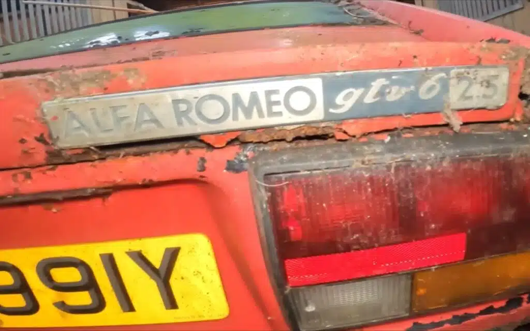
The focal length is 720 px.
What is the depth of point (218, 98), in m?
0.549
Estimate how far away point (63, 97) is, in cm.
55.5
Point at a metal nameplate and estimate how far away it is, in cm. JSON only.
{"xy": [271, 104], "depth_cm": 55.2}
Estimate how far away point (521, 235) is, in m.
0.585
